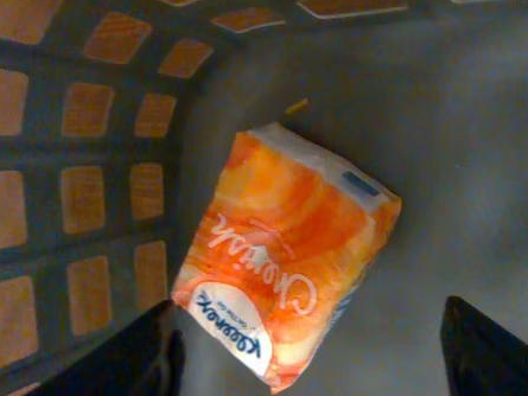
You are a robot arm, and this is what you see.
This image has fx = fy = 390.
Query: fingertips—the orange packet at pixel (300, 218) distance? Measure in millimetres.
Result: 31 millimetres
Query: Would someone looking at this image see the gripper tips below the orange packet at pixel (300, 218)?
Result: yes
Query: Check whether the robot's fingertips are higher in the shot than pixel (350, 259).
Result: no
